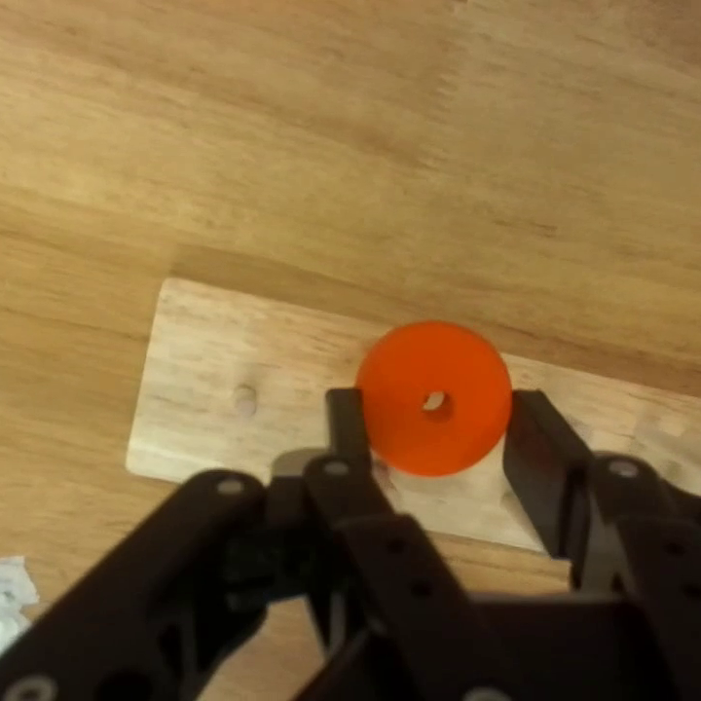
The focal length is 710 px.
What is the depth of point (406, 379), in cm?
16.3
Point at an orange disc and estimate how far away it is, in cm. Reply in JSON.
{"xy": [433, 376], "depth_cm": 16.2}
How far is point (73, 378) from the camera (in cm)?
19.5
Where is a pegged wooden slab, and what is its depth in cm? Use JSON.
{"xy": [247, 353], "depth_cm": 19.5}
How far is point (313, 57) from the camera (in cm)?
18.8
